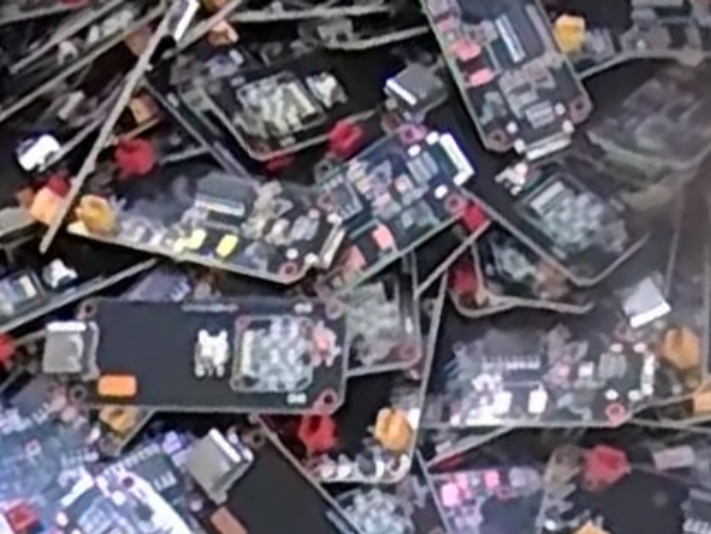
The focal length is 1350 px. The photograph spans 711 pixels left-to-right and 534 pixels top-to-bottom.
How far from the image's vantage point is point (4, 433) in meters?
0.23

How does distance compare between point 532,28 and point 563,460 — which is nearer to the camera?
point 563,460

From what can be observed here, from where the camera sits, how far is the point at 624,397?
8.46 inches

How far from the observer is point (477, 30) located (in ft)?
0.80

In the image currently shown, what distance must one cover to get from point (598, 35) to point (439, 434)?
78mm

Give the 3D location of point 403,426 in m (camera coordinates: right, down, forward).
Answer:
(0.008, 0.026, 0.217)

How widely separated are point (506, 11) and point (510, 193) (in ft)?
0.12

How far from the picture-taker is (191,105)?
245 mm

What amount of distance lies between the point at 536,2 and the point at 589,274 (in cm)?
5.3

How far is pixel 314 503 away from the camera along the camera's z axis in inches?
8.58

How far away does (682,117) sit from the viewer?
0.23 meters

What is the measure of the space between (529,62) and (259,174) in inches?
2.01

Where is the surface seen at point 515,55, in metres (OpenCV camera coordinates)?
(0.028, -0.037, 0.240)

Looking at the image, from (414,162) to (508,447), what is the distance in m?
0.05

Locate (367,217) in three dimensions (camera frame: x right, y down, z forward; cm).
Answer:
(0.2, -0.8, 22.8)

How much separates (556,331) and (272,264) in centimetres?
4.9

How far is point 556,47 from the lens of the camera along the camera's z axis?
23.9 cm

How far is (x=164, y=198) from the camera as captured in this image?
9.37 inches

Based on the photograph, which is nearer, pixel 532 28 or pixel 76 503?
pixel 76 503

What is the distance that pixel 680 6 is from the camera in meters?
0.25
